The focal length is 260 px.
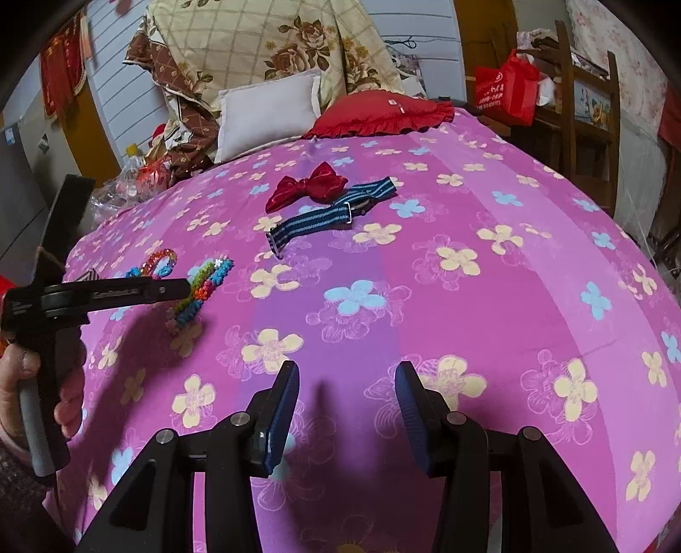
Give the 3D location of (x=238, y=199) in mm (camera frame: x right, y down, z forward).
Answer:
(-170, -168, 383)

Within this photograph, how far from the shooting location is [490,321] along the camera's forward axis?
157 mm

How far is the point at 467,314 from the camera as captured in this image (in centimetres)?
16.4

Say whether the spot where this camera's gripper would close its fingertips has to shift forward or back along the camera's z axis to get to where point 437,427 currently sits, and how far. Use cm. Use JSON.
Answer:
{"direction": "back", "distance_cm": 6.3}

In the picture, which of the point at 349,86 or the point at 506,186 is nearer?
the point at 506,186

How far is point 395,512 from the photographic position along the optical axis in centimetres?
9.6

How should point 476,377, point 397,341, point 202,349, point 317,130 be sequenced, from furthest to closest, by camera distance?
point 317,130 → point 202,349 → point 397,341 → point 476,377

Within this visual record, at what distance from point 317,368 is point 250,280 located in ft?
0.387

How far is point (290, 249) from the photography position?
0.252 metres

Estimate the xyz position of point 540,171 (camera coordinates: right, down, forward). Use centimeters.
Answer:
(32.6, -21.5, 29.8)

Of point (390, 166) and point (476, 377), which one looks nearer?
point (476, 377)

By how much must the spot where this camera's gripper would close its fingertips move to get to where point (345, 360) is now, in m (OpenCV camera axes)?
(0.001, 0.000, 0.032)

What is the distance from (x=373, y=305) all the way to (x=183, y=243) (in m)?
0.303

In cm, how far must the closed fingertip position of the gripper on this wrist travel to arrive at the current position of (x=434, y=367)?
5.6

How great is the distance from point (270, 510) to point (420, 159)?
45.5 centimetres

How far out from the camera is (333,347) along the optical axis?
169mm

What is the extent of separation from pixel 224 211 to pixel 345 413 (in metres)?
0.356

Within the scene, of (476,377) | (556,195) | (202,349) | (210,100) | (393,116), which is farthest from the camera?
(210,100)

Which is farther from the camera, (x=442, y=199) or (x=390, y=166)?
(x=390, y=166)

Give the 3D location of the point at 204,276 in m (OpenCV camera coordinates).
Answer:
(-0.141, -0.026, 0.242)

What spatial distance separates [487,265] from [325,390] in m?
0.158

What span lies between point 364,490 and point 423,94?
119.3cm

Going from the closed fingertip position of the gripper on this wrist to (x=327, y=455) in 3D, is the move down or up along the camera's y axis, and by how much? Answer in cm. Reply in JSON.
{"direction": "down", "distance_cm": 4.6}

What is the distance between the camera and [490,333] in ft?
0.495

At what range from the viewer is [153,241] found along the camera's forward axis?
14.70 inches

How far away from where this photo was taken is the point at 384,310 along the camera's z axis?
181mm

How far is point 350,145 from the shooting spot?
0.471m
